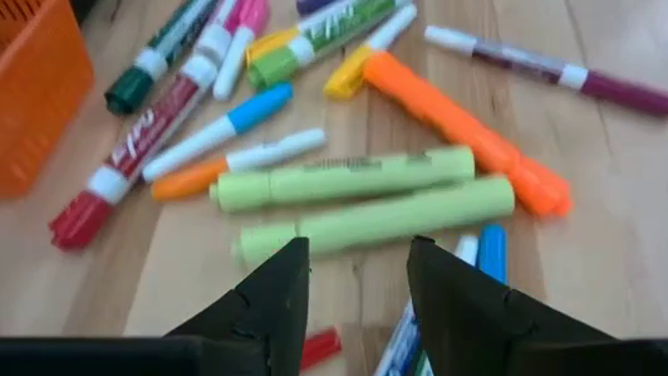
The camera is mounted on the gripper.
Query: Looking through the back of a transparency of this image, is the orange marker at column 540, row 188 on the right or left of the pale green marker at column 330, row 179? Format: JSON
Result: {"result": "left"}
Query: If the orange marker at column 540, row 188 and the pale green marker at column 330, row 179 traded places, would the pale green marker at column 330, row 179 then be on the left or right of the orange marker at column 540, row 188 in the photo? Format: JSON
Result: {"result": "right"}
